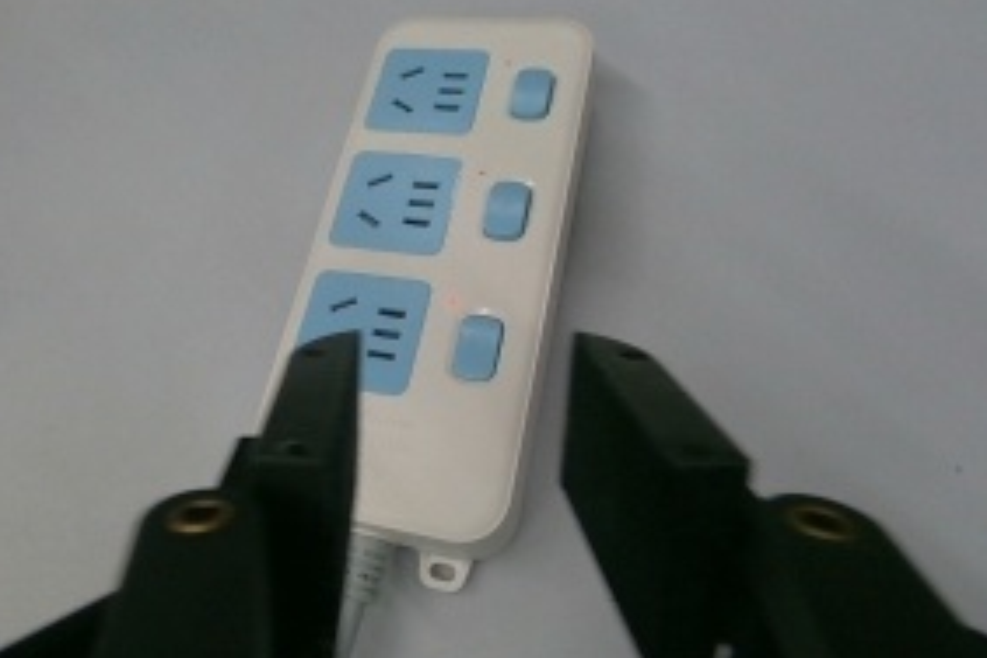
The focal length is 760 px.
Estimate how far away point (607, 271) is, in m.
0.233
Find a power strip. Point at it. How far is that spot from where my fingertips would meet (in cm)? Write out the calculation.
Where the fingertips would meet: pixel (447, 380), depth: about 11.2 cm
Power strip: pixel (446, 194), depth: about 22.1 cm
Ahead = object depth - fingertip depth = 22.1 - 11.2 = 10.9 cm
Right of the fingertips: about 0.8 cm
Down from the fingertips: about -4.8 cm
Total distance = sqrt(ahead^2 + right^2 + down^2) = sqrt(10.9^2 + 0.8^2 + (-4.8)^2) = 11.9 cm
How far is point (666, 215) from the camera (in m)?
0.237
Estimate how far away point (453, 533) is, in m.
0.181
